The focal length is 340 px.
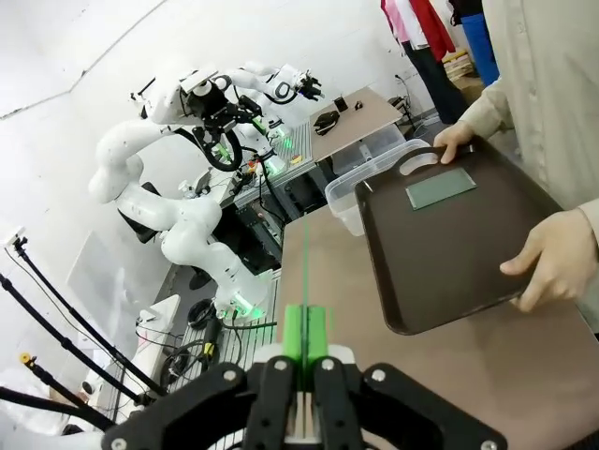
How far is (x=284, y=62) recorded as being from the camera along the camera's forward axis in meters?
2.998

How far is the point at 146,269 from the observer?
3332 mm

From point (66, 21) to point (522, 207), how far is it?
4.279 metres

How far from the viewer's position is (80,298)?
0.909 m

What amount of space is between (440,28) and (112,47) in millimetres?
3284

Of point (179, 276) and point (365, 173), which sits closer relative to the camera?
point (365, 173)

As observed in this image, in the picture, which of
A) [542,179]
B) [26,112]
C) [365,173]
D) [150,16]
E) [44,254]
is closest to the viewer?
[542,179]

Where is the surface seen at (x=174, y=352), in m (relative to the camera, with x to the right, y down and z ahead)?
(-0.464, 0.435, 1.132)

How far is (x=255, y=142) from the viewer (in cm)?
197.6

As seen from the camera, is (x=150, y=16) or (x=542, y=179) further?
(x=150, y=16)

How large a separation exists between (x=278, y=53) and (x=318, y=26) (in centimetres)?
47.9

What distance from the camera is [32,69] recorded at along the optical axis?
8.056ft

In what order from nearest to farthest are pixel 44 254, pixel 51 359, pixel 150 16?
pixel 51 359 → pixel 44 254 → pixel 150 16

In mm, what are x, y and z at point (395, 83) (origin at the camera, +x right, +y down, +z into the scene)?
(991, -1555, 3137)

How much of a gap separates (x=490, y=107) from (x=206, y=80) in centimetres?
57.2

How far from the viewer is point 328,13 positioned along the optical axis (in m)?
2.710

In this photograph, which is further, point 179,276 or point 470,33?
point 179,276

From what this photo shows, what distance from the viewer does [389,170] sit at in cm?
64.5

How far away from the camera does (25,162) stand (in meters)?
2.176

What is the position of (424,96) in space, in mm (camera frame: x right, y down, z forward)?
(1332, -1474, 3203)

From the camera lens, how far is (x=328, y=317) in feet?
2.399

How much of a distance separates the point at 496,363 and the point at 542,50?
461mm

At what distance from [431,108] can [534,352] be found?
3434mm
